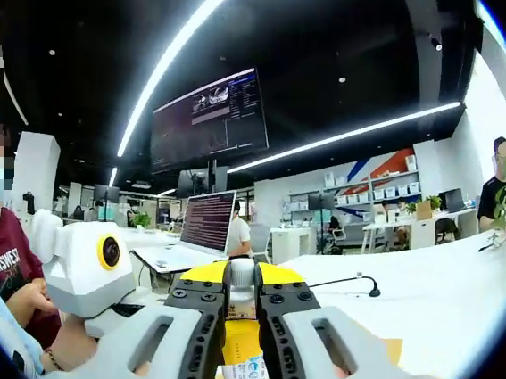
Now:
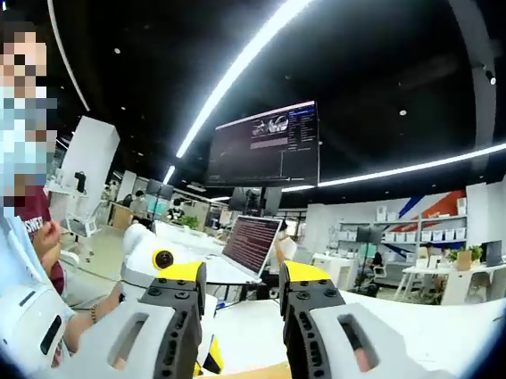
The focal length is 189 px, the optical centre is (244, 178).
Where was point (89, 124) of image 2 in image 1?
[30, 138]
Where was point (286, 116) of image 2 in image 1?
[226, 86]
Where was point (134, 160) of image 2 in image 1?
[77, 168]
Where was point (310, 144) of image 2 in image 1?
[253, 108]
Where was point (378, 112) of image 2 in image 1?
[315, 83]
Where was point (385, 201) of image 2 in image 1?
[331, 167]
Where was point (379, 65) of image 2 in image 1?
[315, 38]
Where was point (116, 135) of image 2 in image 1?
[56, 145]
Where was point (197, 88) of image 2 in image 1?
[130, 80]
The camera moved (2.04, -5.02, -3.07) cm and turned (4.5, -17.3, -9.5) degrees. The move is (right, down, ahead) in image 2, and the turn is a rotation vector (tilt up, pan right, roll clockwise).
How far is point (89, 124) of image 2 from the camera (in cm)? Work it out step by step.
Match in image 1: (30, 138)
Lens distortion: too large to triangulate
Estimated depth ≈ 315.2 cm
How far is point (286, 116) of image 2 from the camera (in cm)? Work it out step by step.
Match in image 1: (226, 86)
Lens distortion: too large to triangulate
Estimated depth ≈ 75.0 cm
